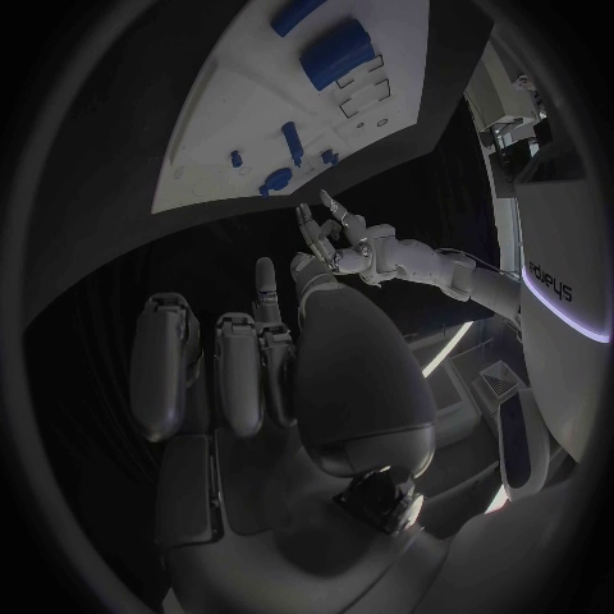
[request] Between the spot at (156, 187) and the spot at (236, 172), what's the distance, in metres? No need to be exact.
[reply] Somewhere around 0.13 m.
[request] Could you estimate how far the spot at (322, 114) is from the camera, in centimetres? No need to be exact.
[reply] About 19 cm from the camera.
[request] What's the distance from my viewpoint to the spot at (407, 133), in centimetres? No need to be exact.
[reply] About 32 cm.
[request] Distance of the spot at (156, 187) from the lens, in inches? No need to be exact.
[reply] 7 in or so.
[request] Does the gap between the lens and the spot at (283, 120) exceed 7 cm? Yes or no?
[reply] Yes
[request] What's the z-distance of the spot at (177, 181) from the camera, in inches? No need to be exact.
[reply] Estimated at 7 in.
